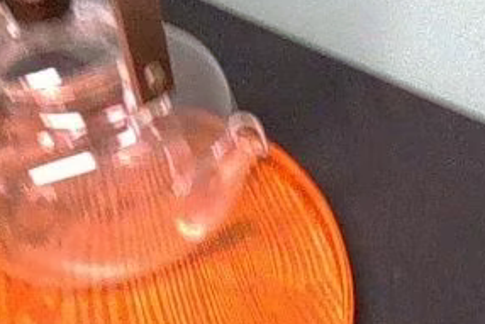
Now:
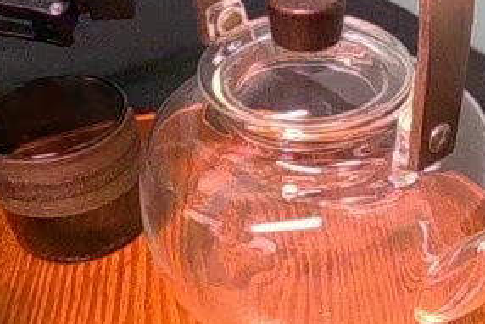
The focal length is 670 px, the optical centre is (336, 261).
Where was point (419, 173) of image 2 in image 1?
[155, 112]
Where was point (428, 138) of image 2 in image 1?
[143, 77]
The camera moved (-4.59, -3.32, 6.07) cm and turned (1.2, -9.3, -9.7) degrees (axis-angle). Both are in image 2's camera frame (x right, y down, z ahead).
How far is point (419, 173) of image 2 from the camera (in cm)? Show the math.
Match in image 1: (155, 112)
Lens distortion: small
Without the rotation = (155, 112) rotated by (-1.2, 9.3, 9.7) degrees = (293, 112)
Disparity in x = 293 - 419 = -126 px
Pixels from centre = 293 - 336 = -43 px
Depth = (focal length · move right - pixels from centre · move ahead) / disparity = (670 · (-4.59) - (-43) · 6.07) / (-126) = (-3075.3 - (-261.01)) / (-126) = -2814.29 / (-126) = 22.3 cm
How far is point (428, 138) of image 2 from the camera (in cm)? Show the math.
Match in image 1: (143, 77)
Lens distortion: small
Without the rotation = (143, 77) rotated by (-1.2, 9.3, 9.7) degrees = (288, 77)
Disparity in x = 288 - 428 = -140 px
Pixels from centre = 288 - 336 = -48 px
Depth = (focal length · move right - pixels from centre · move ahead) / disparity = (670 · (-4.59) - (-48) · 6.07) / (-140) = (-3075.3 - (-291.36)) / (-140) = -2783.94 / (-140) = 19.9 cm
